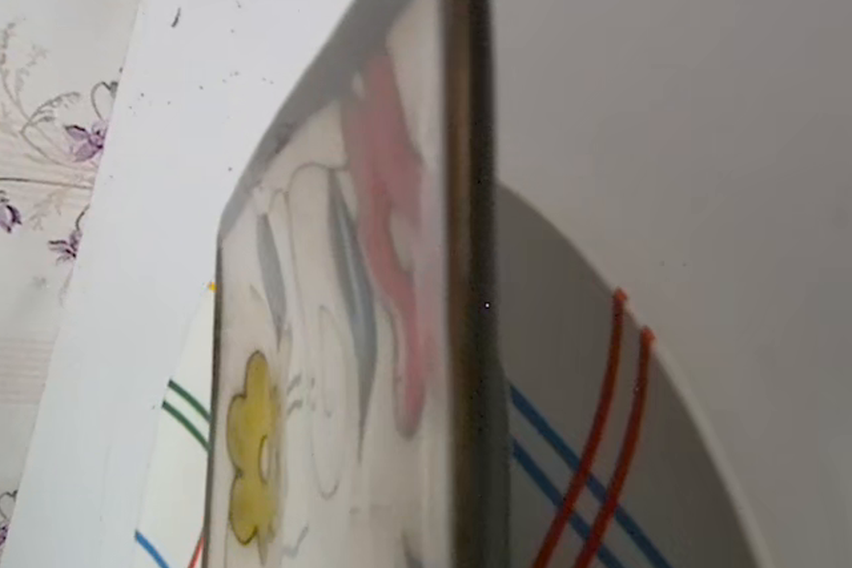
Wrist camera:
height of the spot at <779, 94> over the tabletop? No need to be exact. 0cm
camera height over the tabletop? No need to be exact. 14cm
